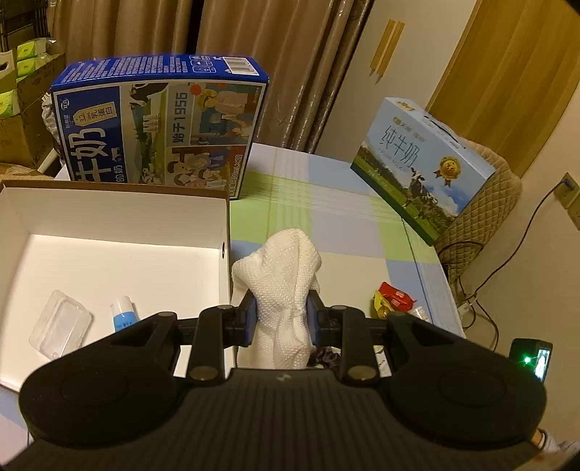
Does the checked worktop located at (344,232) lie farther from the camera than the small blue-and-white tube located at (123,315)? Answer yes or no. yes
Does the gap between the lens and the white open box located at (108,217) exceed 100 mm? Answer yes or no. yes
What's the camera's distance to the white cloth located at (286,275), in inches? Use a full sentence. Seen from the camera, the white cloth located at (286,275) lies at a depth of 5.5 in.
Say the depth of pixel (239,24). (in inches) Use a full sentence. Along the camera's viewing axis, pixel (239,24) is 41.1 in out.
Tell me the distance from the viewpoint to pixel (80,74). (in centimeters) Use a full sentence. Pixel (80,74) has a depth from the camera of 21.3 cm.
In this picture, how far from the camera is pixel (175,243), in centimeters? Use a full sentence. Along the camera's viewing axis, pixel (175,243) is 36.2 cm out.
